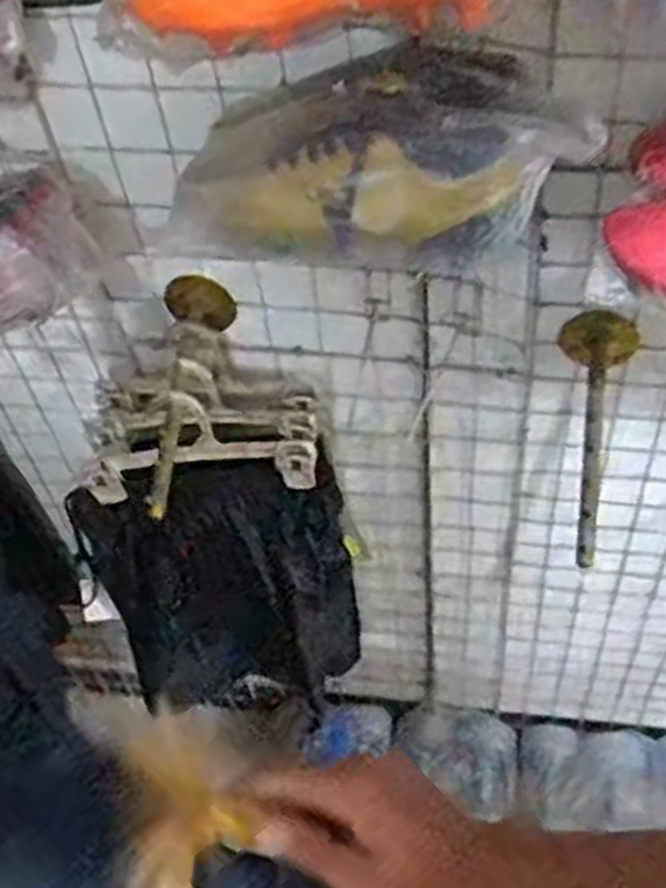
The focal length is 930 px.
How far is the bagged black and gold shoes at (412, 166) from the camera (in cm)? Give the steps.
Edges: (211, 125), (602, 151)
Real span: about 27.4 cm
Span in pixels = sqrt((602 - 211)^2 + (151 - 125)^2) = 392 px
Distance = focal length * real span / span in pixels = 930 * 27.4 / 392 = 65.0 cm
